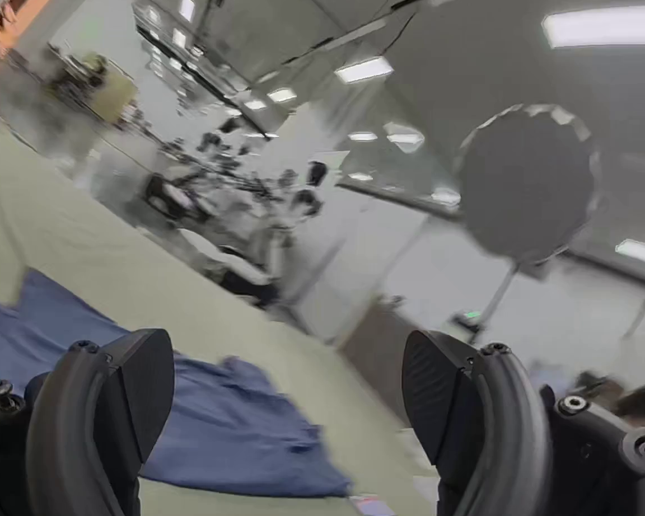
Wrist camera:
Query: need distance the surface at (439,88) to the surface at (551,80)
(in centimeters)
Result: 270
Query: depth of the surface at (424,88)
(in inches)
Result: 251
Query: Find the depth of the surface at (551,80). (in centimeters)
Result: 386
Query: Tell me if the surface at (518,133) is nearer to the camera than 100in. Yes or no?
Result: Yes.
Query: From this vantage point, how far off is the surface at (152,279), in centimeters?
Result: 82
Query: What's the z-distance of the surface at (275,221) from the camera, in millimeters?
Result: 2870
